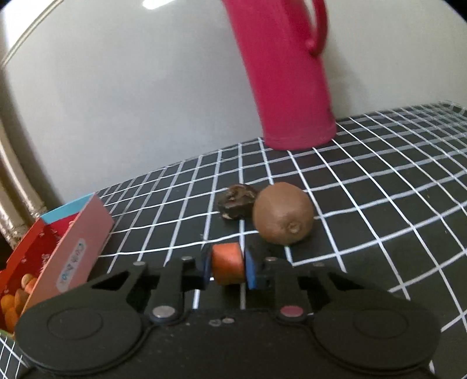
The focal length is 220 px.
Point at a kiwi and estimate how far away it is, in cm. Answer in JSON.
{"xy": [282, 209], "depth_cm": 15.9}
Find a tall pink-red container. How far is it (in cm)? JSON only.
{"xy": [281, 47], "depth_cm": 24.0}
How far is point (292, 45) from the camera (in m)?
0.234
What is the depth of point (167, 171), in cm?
41.7
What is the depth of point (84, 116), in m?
0.412
